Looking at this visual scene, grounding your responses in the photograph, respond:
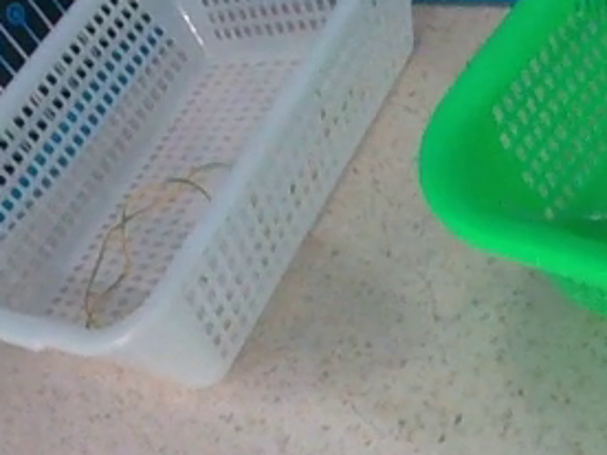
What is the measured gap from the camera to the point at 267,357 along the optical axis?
18.60 inches

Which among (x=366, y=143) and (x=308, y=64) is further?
(x=366, y=143)

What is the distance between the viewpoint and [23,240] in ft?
1.949

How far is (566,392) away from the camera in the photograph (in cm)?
38.5

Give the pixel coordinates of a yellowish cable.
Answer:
[124, 225]

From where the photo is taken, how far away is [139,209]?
60.8 centimetres

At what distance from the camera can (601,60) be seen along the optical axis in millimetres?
435

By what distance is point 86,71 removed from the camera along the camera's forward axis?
634 millimetres

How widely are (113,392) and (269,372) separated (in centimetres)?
10.7

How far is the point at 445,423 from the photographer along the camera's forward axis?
0.399 m

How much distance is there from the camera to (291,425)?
43.4 centimetres

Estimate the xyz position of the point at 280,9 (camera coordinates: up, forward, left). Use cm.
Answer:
(15.6, 63.9, 1.9)

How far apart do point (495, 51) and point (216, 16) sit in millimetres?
325

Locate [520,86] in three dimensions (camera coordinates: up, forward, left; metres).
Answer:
(0.061, 0.403, -0.094)

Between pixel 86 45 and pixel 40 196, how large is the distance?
119 millimetres

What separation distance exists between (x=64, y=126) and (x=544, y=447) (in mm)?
406

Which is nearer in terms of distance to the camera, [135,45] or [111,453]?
[111,453]

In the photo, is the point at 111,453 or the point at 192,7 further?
the point at 192,7
